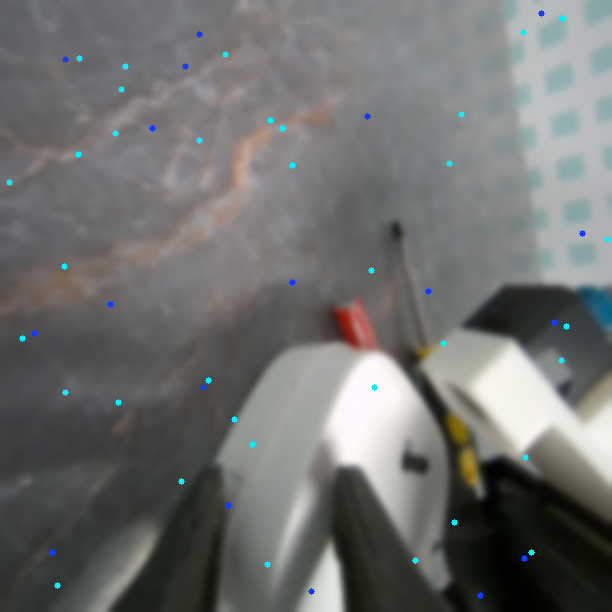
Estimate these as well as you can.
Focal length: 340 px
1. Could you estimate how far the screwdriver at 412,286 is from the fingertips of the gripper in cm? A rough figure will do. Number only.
15
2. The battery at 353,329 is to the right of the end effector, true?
Yes
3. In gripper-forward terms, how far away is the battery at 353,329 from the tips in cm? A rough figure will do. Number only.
7
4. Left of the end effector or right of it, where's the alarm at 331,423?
right
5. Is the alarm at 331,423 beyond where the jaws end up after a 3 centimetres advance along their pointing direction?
No
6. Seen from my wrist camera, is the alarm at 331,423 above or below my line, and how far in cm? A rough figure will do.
1 up
